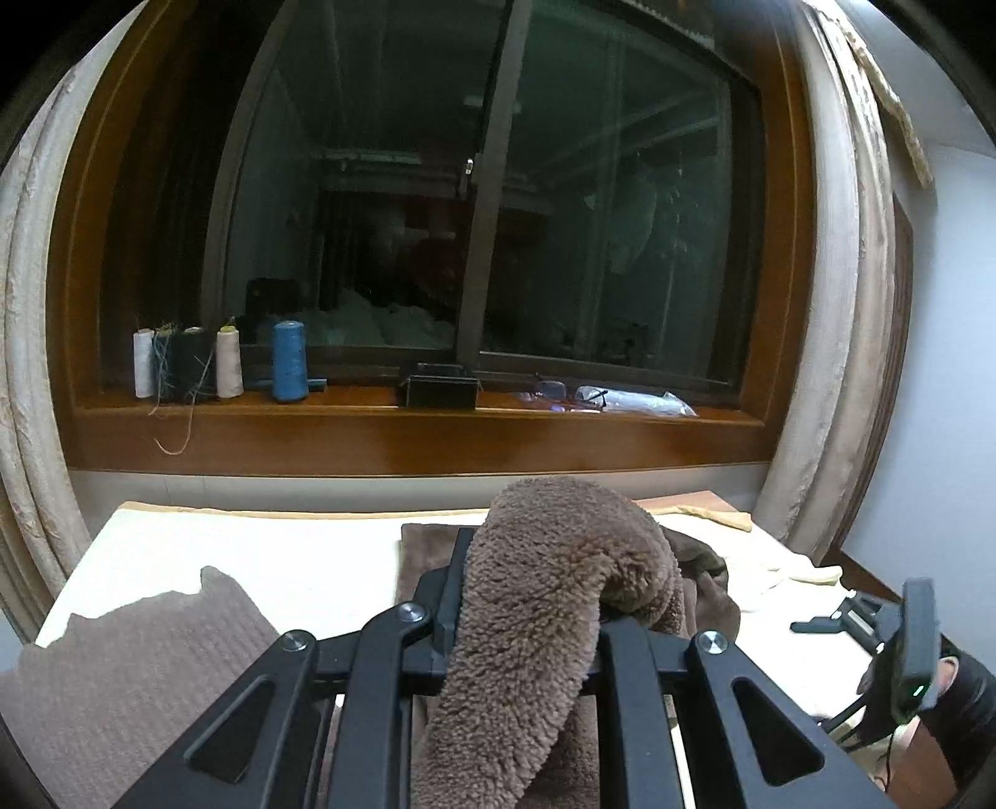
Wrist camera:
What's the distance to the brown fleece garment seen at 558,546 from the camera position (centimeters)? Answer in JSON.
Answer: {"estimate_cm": 8.1}
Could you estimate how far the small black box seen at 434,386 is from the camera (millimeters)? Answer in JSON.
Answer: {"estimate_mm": 567}
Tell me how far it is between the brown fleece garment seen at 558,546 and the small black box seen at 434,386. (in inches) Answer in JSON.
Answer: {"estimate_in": 20.0}
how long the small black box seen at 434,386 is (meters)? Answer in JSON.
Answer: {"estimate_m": 0.119}
